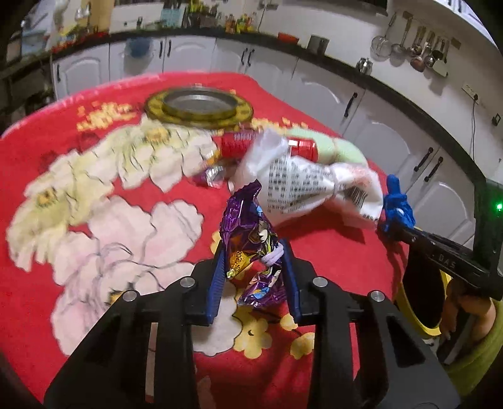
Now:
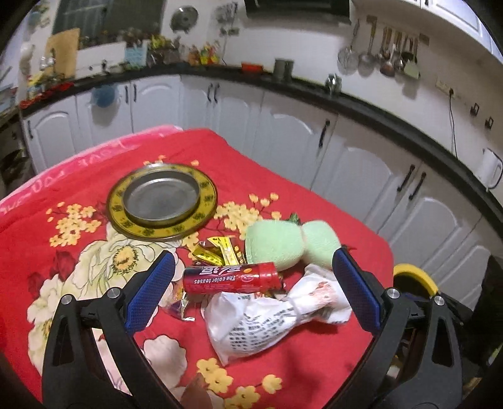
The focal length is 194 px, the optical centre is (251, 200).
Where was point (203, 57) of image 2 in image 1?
[239, 25]
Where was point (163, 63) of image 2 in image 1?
[199, 26]
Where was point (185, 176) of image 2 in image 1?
[222, 96]
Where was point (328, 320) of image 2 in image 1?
[360, 210]
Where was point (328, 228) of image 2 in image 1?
[355, 147]
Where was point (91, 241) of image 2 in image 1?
[123, 126]
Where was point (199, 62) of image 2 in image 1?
[235, 30]
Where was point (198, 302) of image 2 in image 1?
[226, 177]
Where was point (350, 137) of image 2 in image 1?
[374, 111]
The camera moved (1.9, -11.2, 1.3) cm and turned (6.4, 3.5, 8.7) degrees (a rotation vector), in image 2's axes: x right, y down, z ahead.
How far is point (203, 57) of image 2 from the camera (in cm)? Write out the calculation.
Same point in image 1: (239, 25)
Lens distortion: too large to triangulate
Depth by eye ≈ 141.2 cm
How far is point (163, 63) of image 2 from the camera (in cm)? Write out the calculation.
Same point in image 1: (199, 26)
Lens distortion: too large to triangulate
Depth by eye ≈ 134.6 cm
